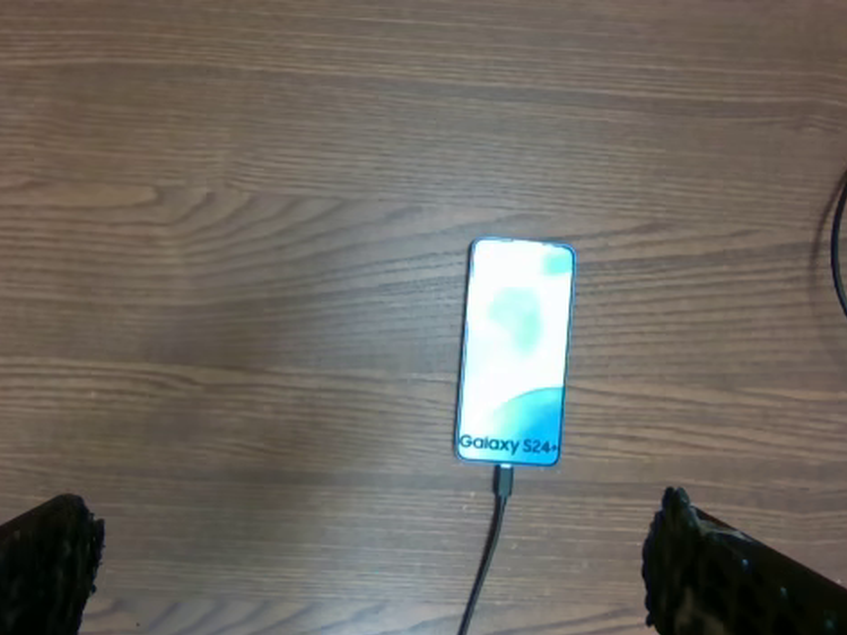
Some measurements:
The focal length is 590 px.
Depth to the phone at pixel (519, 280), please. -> It's about 41.3 centimeters away.
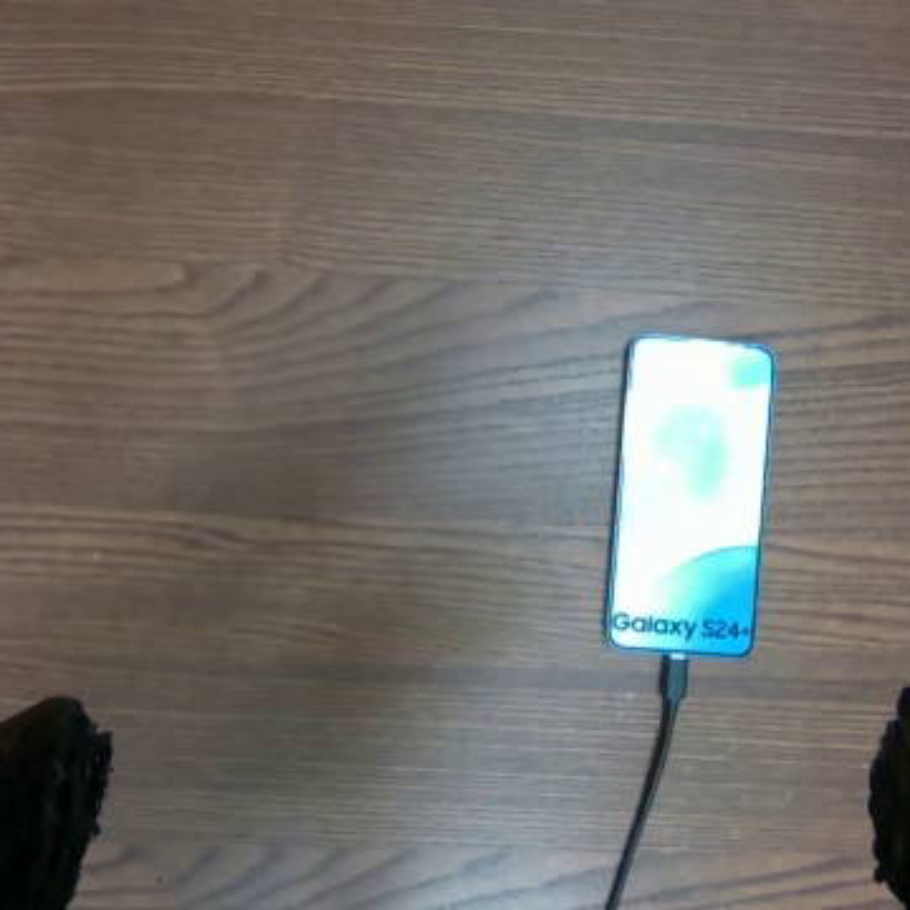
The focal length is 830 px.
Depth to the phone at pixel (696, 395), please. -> It's about 41.3 centimeters away.
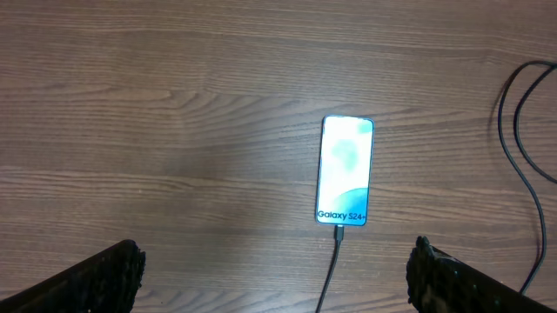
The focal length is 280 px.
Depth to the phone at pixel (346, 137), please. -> It's about 41.3 centimeters away.
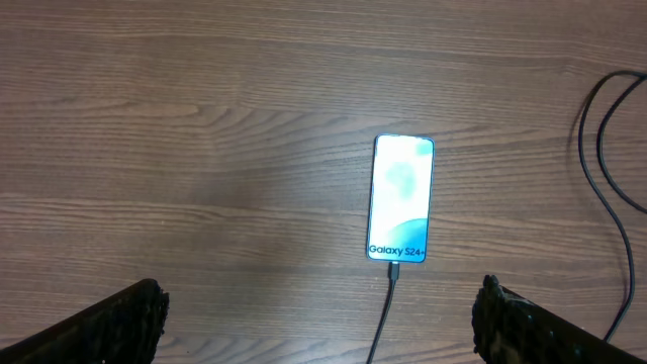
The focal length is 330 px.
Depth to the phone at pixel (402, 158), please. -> It's about 41.3 centimeters away.
